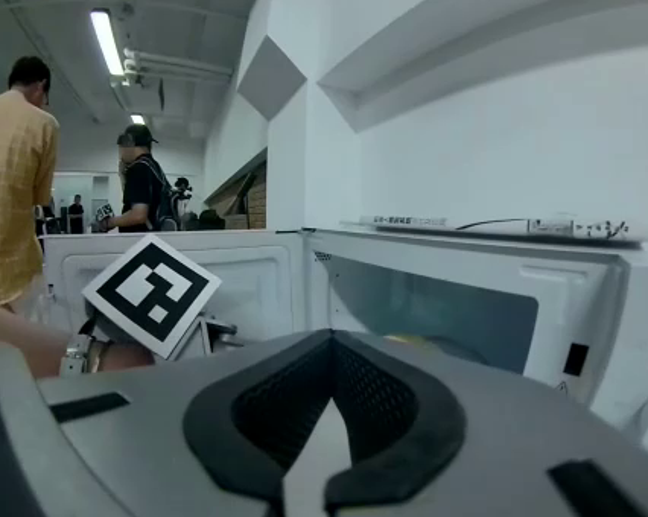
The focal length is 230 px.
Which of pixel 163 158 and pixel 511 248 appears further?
pixel 163 158

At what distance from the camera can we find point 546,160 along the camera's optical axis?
292 mm

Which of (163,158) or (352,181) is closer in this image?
(352,181)

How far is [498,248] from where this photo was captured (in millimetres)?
133

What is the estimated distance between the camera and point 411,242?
7.66 inches

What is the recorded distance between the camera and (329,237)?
30.7 cm

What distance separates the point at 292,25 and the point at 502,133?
29.94 inches

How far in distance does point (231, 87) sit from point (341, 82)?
246.1cm

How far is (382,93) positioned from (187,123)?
542.4cm

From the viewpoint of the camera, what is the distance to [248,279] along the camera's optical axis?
12.76 inches

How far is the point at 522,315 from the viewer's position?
12.06 inches

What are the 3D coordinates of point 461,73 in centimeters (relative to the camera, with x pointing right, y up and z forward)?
(32.9, 43.4, 38.4)

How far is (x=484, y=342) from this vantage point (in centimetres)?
37.3

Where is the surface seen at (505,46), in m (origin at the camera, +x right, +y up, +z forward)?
(0.392, 0.445, 0.278)

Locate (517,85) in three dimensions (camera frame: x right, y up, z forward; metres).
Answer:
(0.396, 0.339, 0.293)

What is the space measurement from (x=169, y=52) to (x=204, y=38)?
682 millimetres

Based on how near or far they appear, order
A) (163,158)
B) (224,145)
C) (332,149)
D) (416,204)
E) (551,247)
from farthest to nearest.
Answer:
(163,158), (224,145), (332,149), (416,204), (551,247)

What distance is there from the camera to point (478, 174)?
419 mm

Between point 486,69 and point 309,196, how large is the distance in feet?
1.93

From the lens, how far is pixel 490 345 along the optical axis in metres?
0.36

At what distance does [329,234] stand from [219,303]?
0.18 meters

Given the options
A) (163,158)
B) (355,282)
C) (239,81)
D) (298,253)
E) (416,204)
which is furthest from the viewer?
(163,158)

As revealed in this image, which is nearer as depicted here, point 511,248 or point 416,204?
point 511,248
